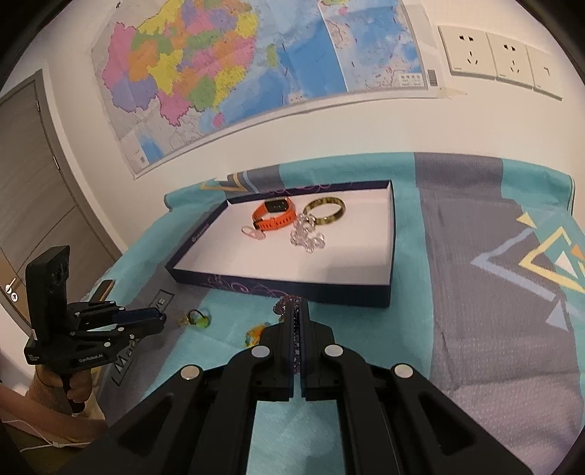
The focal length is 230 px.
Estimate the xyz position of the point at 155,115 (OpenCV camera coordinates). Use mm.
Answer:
(-381, -376, 440)

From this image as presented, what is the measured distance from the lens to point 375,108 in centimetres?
29.3

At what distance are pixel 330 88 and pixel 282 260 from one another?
0.293m

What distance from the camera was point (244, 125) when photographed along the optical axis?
1.309 ft

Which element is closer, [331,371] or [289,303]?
[331,371]

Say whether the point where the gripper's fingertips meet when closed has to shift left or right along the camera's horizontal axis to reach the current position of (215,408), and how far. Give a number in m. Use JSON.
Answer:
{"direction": "left", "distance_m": 0.023}

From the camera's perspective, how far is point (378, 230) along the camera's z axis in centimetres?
25.9

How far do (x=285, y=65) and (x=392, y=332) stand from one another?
1.374 ft

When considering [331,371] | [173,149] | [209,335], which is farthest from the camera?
[173,149]

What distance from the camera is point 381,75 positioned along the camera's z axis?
0.248 m

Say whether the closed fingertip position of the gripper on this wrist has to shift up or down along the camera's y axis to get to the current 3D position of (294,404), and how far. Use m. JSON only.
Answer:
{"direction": "down", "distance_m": 0.079}

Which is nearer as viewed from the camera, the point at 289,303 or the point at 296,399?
the point at 289,303

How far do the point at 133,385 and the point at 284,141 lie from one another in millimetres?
466

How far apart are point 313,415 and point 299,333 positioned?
9.1 cm

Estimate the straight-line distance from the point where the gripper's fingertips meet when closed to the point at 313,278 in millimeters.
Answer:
108

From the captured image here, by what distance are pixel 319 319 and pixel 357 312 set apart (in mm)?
36

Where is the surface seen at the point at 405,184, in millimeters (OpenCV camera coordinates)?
(190, -116, 336)

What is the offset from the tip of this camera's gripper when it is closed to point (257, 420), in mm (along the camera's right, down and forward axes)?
(-30, 95, 8)

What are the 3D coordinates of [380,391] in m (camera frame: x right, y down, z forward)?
(0.030, 0.049, 0.064)

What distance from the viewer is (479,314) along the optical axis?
138 millimetres

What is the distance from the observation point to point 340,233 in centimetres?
27.6

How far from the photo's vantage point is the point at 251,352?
76 mm

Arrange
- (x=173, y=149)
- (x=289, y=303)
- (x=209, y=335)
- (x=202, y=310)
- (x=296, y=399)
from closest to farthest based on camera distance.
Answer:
(x=289, y=303)
(x=296, y=399)
(x=209, y=335)
(x=202, y=310)
(x=173, y=149)

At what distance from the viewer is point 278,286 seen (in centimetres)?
21.1

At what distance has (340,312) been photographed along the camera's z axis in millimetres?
194

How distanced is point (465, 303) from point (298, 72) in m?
0.404

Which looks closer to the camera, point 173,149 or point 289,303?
point 289,303
